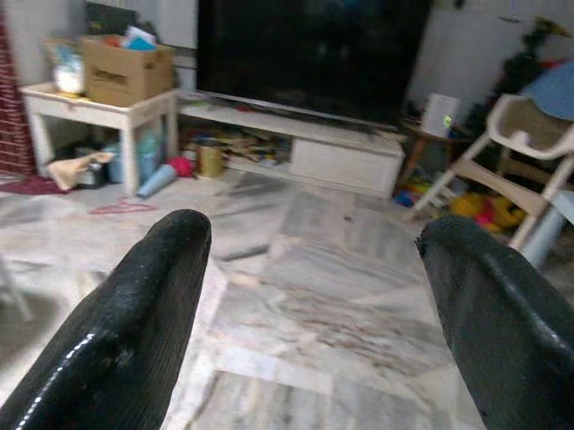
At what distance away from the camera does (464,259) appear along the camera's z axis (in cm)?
7.9

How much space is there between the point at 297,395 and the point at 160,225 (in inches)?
37.30

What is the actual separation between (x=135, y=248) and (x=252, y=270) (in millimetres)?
1247

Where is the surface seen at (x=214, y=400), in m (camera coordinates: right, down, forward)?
(-0.175, 0.460, 0.877)

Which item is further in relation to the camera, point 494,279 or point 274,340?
point 274,340

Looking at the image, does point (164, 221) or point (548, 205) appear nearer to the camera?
point (164, 221)

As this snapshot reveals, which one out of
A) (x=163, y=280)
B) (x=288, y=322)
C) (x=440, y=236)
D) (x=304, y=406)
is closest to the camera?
(x=163, y=280)

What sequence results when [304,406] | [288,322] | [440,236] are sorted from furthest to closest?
[288,322] → [304,406] → [440,236]

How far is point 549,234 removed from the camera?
3.862 feet

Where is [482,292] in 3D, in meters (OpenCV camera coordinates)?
(0.038, 0.016, 0.071)

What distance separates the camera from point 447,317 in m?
0.088

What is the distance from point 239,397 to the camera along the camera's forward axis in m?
0.894

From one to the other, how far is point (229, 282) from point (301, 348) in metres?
0.339

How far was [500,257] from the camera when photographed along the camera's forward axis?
0.073m

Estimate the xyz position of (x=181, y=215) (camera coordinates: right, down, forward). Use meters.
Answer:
(-0.031, 0.002, 0.105)

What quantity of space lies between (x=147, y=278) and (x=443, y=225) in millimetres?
77

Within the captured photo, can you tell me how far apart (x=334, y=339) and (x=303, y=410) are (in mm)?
249

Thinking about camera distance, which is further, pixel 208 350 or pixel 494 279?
pixel 208 350

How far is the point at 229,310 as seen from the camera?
1.123 m

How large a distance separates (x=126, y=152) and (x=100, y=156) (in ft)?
0.458

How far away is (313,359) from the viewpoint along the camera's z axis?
1.015 metres

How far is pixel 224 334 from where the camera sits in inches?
41.13

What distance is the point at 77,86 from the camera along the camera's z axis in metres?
1.605
